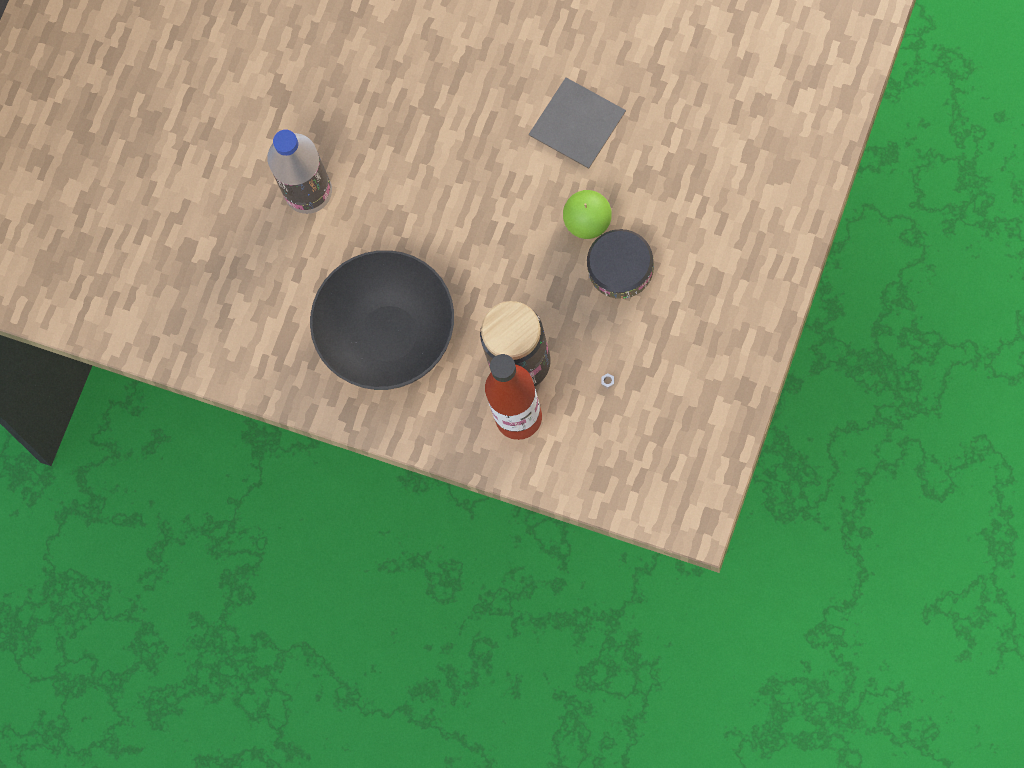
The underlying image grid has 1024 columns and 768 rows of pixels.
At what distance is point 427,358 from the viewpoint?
3.432m

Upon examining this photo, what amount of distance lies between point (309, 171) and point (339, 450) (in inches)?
41.01

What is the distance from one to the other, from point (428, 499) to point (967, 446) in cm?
86.6

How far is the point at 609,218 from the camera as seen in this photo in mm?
3445

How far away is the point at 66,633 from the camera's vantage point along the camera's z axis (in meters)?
4.326

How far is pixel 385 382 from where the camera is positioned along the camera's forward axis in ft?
11.226

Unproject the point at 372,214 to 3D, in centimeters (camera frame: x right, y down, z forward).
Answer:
(-18.2, -22.1, 351.3)

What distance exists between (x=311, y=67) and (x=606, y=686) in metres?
1.182

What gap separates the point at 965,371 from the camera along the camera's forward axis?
14.164ft

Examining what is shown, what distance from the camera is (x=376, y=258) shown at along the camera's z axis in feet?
11.285

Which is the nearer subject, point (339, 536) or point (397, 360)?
point (397, 360)

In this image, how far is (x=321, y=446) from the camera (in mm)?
4375

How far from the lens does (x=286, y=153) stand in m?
3.356

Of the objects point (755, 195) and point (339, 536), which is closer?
point (755, 195)

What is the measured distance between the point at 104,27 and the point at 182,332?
0.449 meters

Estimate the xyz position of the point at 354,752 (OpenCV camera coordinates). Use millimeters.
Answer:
(-248, 580, 4233)
